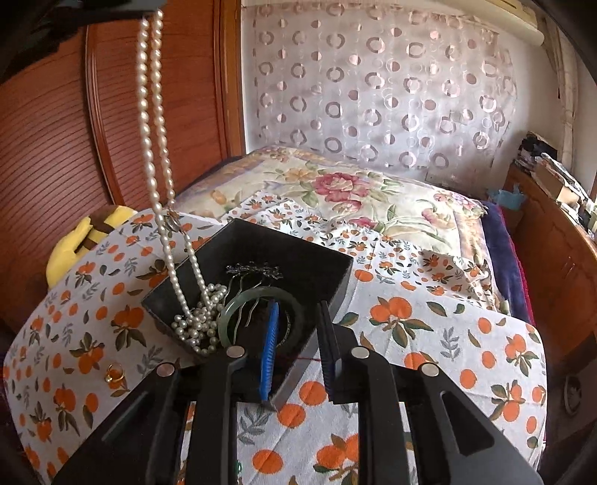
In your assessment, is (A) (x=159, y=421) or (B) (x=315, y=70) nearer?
(A) (x=159, y=421)

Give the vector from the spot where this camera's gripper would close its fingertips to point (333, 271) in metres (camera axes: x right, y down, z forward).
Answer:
(0.029, -0.021, 0.060)

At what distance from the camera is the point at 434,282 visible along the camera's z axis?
1.808 feet

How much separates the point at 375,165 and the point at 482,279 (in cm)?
151.5

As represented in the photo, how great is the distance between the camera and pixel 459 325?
185mm

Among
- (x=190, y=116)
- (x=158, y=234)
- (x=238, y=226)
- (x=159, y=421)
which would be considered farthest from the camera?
(x=190, y=116)

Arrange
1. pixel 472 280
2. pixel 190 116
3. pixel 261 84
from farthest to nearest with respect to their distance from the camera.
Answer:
1. pixel 261 84
2. pixel 190 116
3. pixel 472 280

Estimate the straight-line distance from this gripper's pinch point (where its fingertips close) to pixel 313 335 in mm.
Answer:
19

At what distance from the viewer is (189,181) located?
102.1 centimetres

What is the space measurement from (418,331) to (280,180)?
3.124 feet

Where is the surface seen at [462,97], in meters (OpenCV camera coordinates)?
(1.252, -1.163, 1.093)

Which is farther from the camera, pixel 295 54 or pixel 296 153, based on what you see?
pixel 295 54

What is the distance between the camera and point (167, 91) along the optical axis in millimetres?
690

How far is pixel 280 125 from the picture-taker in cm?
187.9

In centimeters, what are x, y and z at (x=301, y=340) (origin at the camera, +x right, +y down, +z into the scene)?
(0.3, 6.5, 16.0)

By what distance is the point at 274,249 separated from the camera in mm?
215

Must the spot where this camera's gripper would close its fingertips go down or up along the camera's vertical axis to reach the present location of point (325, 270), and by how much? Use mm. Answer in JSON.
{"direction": "up", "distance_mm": 21}

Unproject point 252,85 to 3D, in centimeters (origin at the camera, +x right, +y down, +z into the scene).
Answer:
(-41.9, -153.9, 170.1)

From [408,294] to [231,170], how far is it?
1012 millimetres

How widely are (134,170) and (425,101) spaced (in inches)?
75.18

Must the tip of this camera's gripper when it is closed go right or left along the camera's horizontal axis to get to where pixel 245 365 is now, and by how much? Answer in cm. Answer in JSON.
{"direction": "left", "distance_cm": 1.9}

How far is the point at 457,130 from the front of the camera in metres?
1.281

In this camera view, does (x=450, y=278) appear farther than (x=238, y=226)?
Yes

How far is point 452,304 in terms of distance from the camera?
204 millimetres

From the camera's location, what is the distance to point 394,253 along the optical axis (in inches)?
26.23

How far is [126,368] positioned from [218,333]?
0.109m

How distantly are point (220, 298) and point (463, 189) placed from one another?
81.73 inches
